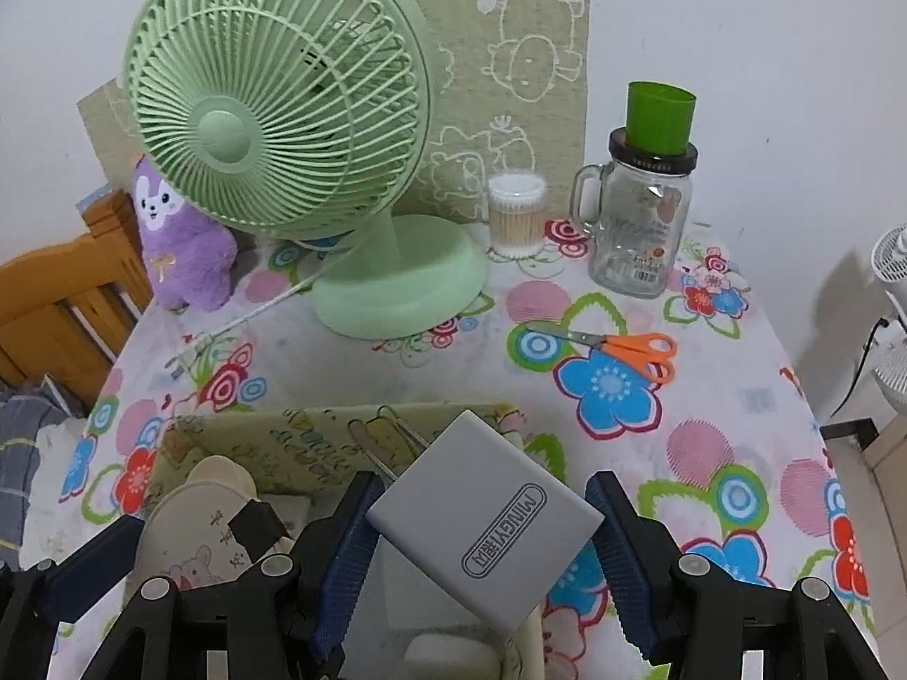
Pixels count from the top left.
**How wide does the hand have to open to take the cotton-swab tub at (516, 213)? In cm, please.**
5.2 centimetres, roughly.

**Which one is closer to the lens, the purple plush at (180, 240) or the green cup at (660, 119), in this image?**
It looks like the green cup is nearer.

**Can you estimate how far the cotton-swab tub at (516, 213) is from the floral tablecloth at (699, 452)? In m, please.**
Looks like 0.259 metres.

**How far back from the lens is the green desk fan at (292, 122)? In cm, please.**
It's 17.5 centimetres away.

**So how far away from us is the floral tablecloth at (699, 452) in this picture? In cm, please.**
It's roughly 27.6 centimetres from the lens.

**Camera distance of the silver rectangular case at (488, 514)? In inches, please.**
3.8 inches or so.

